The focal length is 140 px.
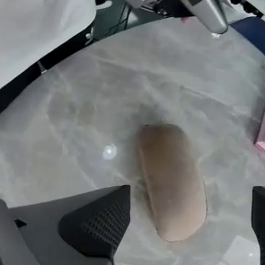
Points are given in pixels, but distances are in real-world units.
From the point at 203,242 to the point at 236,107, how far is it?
0.938ft

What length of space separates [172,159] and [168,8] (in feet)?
0.774

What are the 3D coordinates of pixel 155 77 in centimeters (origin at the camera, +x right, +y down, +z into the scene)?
(4.2, -11.0, 26.0)

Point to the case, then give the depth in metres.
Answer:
(168, 180), 0.169 metres

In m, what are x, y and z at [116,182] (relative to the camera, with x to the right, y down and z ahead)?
(-0.026, 0.074, 0.210)

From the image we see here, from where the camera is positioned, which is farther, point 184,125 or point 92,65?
point 92,65

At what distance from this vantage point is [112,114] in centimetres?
23.9

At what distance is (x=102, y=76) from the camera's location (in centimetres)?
26.2

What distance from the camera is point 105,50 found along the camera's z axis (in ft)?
0.932

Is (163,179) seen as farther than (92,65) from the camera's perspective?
No

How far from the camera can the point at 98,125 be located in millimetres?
234

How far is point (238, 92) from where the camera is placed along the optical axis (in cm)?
24.9

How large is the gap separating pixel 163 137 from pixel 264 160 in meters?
0.248

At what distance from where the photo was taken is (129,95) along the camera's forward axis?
0.818ft

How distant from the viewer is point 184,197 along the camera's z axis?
0.515ft

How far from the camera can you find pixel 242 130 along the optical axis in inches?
8.72

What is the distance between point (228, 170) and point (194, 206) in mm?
113

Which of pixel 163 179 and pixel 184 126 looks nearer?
pixel 163 179
